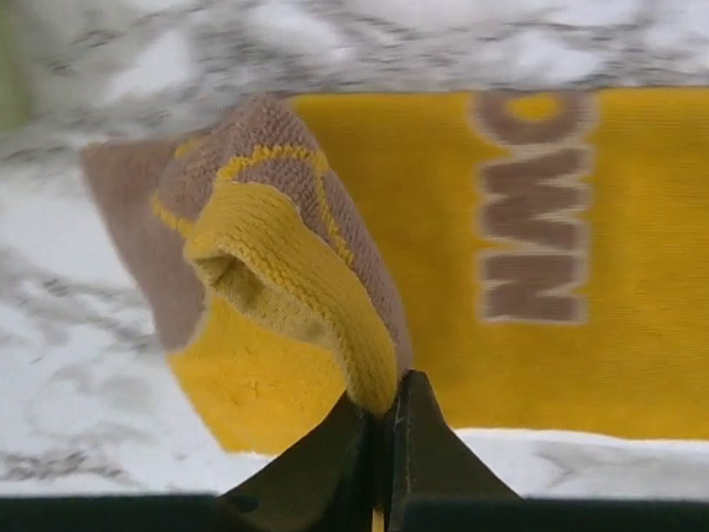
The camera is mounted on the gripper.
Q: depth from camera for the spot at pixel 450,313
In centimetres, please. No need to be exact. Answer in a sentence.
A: The camera is separated from the spot at pixel 450,313 by 23 cm.
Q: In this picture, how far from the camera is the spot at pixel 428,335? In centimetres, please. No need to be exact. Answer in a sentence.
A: The camera is separated from the spot at pixel 428,335 by 24 cm.
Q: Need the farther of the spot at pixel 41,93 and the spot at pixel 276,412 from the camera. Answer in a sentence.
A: Of the spot at pixel 41,93 and the spot at pixel 276,412, the one with the larger depth is the spot at pixel 41,93.
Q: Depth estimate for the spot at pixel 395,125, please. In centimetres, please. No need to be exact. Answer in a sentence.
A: The z-distance from the camera to the spot at pixel 395,125 is 22 cm.
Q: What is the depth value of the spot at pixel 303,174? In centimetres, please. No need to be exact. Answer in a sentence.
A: Looking through the camera, the spot at pixel 303,174 is about 15 cm away.
